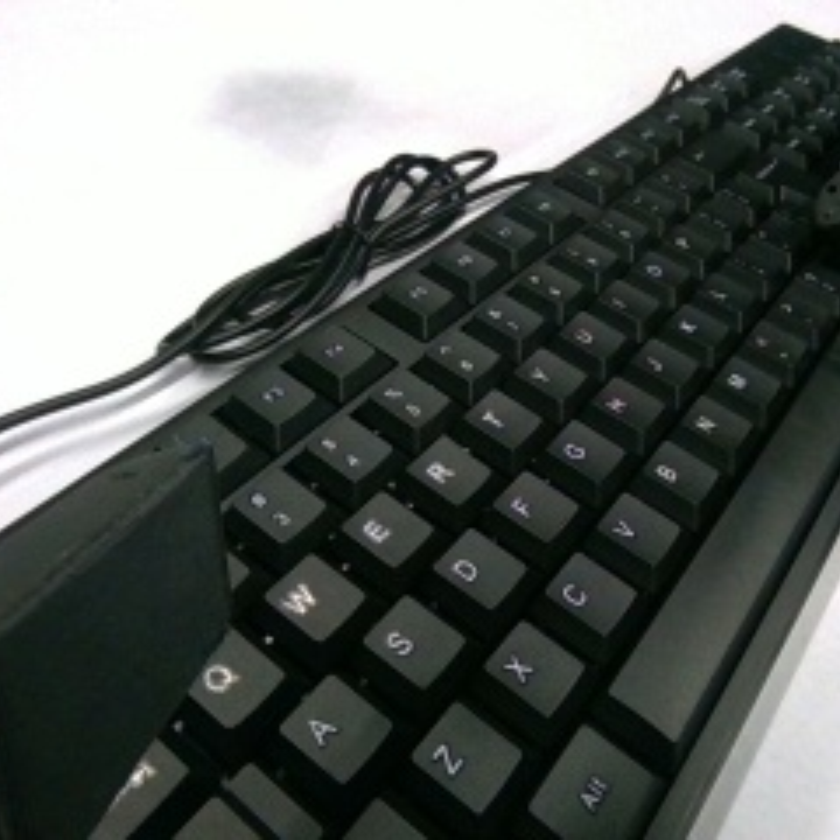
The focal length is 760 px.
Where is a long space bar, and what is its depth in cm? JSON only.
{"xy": [663, 694], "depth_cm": 13.4}
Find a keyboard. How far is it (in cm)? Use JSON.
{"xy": [544, 456], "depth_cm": 16.6}
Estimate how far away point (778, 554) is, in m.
0.159
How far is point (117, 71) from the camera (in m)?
0.303
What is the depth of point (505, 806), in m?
0.121
